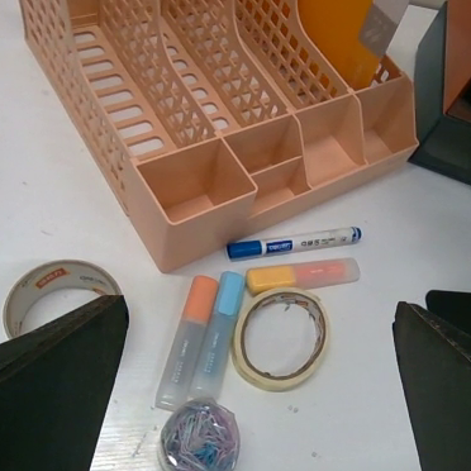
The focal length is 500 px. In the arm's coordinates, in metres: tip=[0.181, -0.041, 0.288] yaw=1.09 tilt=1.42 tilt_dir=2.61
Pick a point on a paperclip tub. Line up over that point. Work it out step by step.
Paperclip tub: pixel (201, 441)
Spot straight below the gripper: (173, 444)
Error right in the image ≈ 0.020 m
Error up in the image ≈ 0.003 m
Image right, in the arm's axes = (cos(yaw), sin(yaw)) = (cos(1.09), sin(1.09)) = (0.462, 0.887)
Image up, in the arm's axes = (-sin(yaw), cos(yaw)) = (-0.887, 0.462)
Move = error right × image right + error up × image up = 0.020 × (0.462, 0.887) + 0.003 × (-0.887, 0.462) = (0.007, 0.019) m
New position = tip + move = (0.181, -0.041) + (0.007, 0.019) = (0.188, -0.022) m
Length of the move = √(0.007² + 0.019²) = 0.02025 m
Lined up already (within 0.02 m)? 0.02025 ≥ 0.02, so no
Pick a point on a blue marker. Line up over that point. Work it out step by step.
Blue marker: pixel (293, 244)
Spot straight below the gripper: (173, 444)
Error right in the image ≈ 0.098 m
Error up in the image ≈ 0.197 m
Image right, in the arm's axes = (cos(yaw), sin(yaw)) = (cos(1.09), sin(1.09)) = (0.462, 0.887)
Image up, in the arm's axes = (-sin(yaw), cos(yaw)) = (-0.887, 0.462)
Move = error right × image right + error up × image up = 0.098 × (0.462, 0.887) + 0.197 × (-0.887, 0.462) = (-0.129, 0.178) m
New position = tip + move = (0.181, -0.041) + (-0.129, 0.178) = (0.052, 0.137) m
Length of the move = √((-0.129)² + 0.178²) = 0.220 m
Lined up already (within 0.02 m)? 0.220 ≥ 0.02, so no
